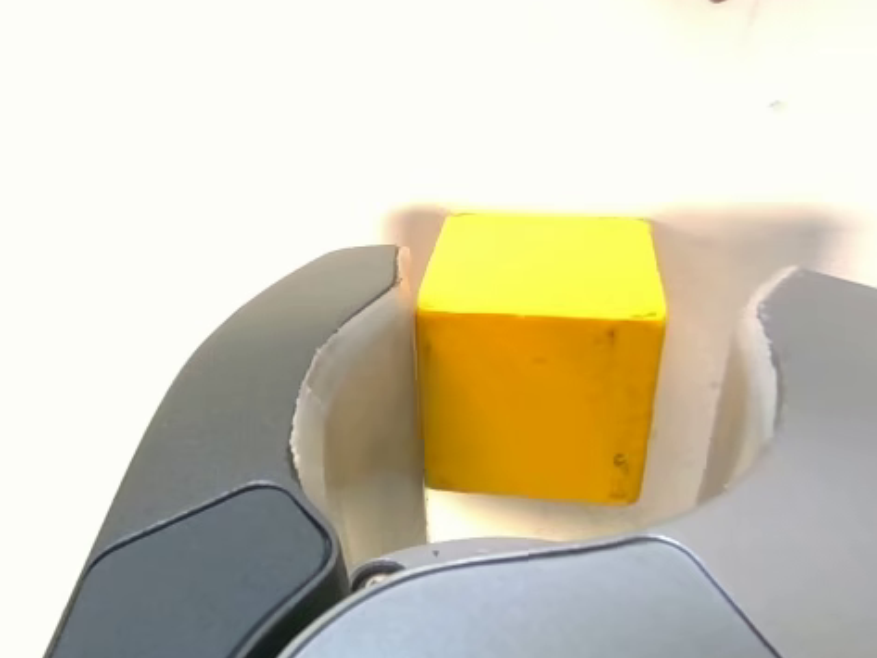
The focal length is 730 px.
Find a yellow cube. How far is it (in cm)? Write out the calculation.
Position in the image: (540, 306)
Edge pixels: (418, 350), (659, 363)
Size in pixels = √((659 - 418)² + (363 - 350)²) = 241 px
Actual size ≈ 3.7 cm
Distance from the camera = focal length · actual size / size in pixels = 730 · 3.7 / 241 = 11.2 cm
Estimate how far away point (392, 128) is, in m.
0.144
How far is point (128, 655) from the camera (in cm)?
6.1
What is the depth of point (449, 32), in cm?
13.2
